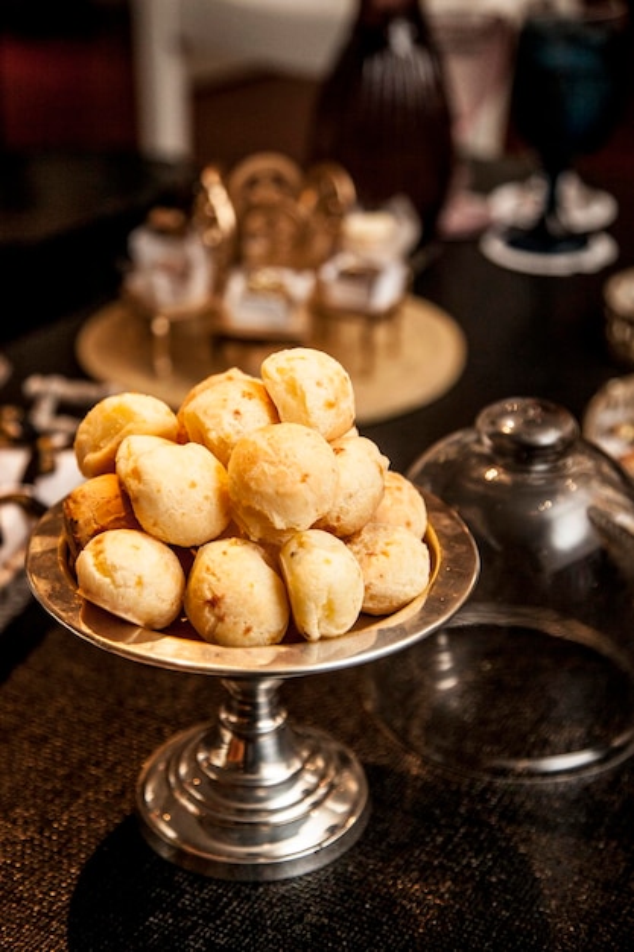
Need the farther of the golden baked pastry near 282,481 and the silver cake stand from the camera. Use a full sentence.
Comparing how far the golden baked pastry near 282,481 and the silver cake stand are from the camera, the farther is the silver cake stand.

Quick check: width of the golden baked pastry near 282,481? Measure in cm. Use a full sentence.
The real-world width of the golden baked pastry near 282,481 is close to 4.6cm.

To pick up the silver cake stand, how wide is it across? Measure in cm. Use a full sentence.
The real-world width of the silver cake stand is close to 20.4cm.

